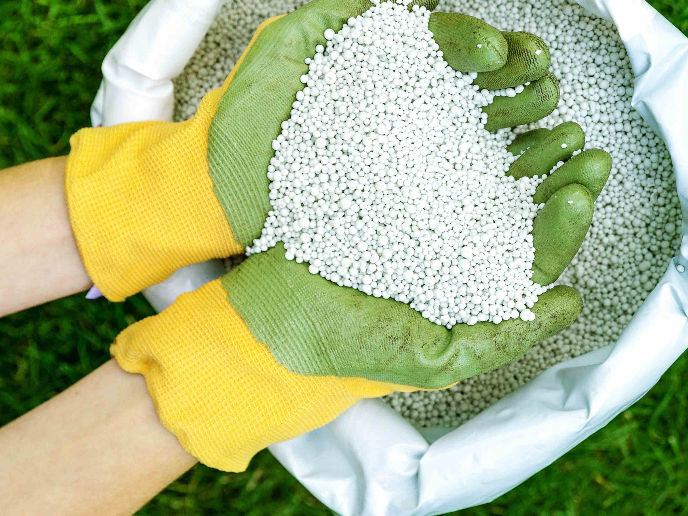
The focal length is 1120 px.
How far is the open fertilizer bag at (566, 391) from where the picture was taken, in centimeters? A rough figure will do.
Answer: Approximately 53 cm.
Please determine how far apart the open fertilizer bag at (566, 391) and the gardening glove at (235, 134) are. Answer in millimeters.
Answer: 197 mm
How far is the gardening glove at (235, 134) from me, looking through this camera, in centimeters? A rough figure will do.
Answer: About 51 cm from the camera.
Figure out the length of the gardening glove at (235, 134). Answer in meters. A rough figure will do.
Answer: That's around 0.23 m.
